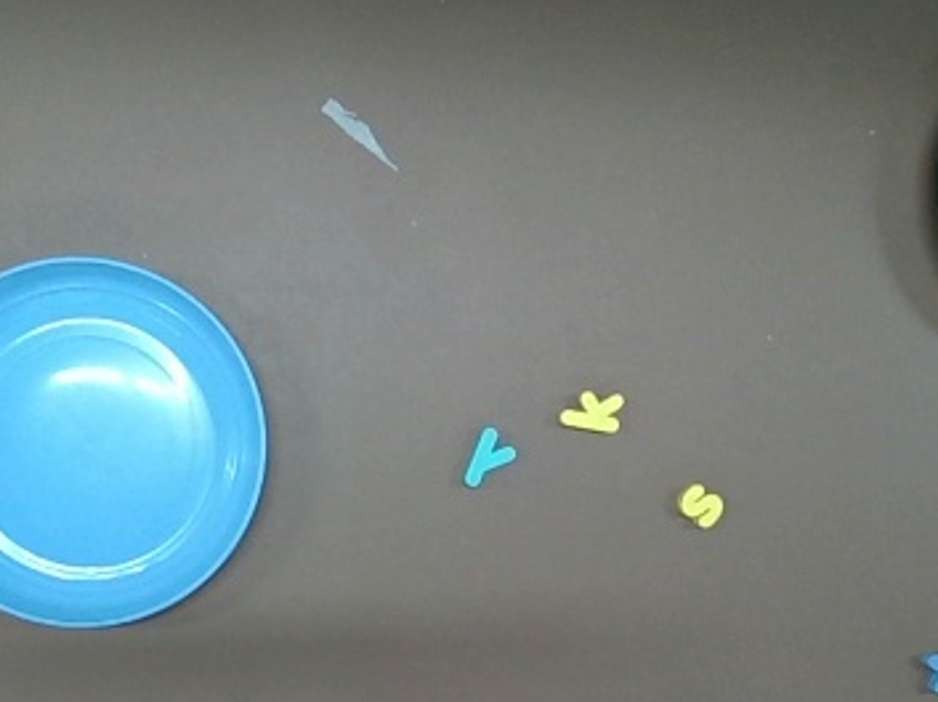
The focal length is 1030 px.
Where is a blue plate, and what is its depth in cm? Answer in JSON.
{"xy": [78, 440], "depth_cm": 56.7}
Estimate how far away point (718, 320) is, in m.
0.588
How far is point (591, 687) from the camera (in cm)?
59.7
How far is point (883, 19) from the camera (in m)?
0.583
